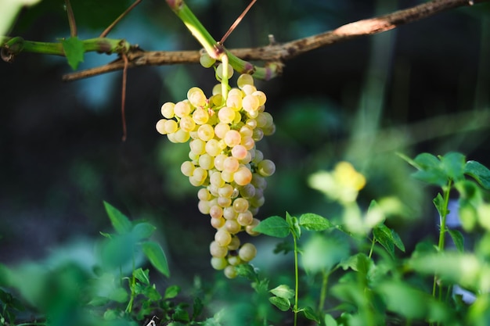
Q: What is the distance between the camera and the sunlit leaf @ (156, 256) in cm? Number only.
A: 63.7
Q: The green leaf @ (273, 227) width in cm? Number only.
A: 1.9
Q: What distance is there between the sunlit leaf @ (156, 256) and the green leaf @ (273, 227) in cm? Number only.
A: 12.5
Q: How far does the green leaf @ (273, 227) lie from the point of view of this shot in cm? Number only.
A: 71.3
